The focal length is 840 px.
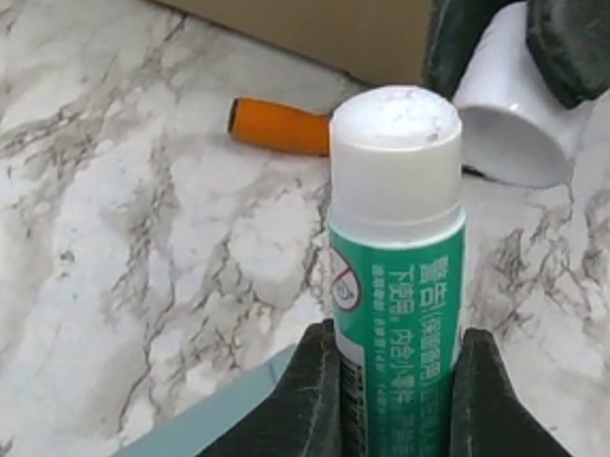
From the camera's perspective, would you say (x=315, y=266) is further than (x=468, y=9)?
Yes

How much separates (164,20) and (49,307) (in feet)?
0.75

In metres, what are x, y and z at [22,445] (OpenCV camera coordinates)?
(-0.127, 0.099, 0.404)

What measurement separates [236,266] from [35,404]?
0.406 ft

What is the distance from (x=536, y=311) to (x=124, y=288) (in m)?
0.23

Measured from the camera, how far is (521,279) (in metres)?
0.50

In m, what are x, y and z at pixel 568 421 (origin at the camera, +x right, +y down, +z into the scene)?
(0.145, 0.107, 0.443)

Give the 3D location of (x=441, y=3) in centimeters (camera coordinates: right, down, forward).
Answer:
(2.2, -3.6, 13.2)

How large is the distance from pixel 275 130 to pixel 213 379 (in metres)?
0.16

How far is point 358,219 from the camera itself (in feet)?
0.36

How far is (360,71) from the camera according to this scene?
56.1cm

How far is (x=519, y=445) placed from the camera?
88mm

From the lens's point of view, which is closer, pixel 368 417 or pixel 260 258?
pixel 368 417

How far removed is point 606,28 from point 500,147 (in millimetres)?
22

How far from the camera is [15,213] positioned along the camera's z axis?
0.48 metres

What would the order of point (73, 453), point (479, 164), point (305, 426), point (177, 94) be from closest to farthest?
point (305, 426) < point (479, 164) < point (73, 453) < point (177, 94)

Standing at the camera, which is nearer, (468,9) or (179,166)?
(468,9)

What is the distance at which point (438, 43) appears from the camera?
0.426ft

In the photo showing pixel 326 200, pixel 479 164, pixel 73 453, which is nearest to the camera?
pixel 479 164

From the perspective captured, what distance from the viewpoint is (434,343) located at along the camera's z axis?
0.389 ft

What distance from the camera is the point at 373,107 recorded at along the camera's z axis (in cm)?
10.8

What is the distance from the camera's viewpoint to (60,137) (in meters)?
0.51

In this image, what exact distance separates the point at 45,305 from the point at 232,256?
9.9cm
